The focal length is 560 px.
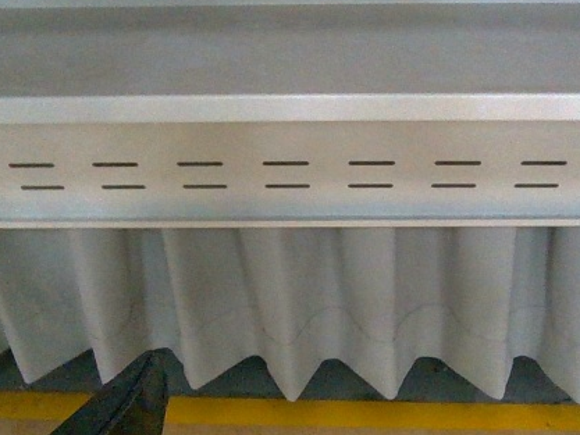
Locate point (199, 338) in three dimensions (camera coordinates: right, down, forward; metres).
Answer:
(-0.126, 0.170, 0.781)

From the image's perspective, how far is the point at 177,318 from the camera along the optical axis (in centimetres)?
81.9

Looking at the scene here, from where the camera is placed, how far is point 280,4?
57.9cm

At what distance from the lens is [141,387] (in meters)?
0.090

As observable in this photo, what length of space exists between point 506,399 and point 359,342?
0.211 meters

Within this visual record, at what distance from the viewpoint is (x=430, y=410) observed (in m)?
0.743

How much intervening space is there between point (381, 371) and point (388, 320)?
0.242 feet

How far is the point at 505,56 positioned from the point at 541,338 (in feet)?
1.532

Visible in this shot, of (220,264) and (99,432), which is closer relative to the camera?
(99,432)

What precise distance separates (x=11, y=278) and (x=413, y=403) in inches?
23.87

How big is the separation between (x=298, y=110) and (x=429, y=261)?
424 mm

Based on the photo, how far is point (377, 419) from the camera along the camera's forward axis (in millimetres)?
745

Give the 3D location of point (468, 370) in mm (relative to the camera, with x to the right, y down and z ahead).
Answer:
(241, 208, 733)

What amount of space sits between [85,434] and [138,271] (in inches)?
30.17

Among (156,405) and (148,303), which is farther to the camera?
(148,303)

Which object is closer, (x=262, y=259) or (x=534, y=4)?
(x=534, y=4)

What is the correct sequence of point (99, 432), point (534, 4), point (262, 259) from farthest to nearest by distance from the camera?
point (262, 259) > point (534, 4) > point (99, 432)

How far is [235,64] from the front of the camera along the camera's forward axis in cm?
45.5

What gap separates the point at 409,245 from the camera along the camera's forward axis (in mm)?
749

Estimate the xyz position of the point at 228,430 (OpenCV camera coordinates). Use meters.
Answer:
(-0.082, 0.288, 0.747)

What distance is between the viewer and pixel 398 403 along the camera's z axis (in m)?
0.748

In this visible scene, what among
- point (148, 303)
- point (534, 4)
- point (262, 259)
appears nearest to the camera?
point (534, 4)

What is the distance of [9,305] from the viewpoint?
82.6cm
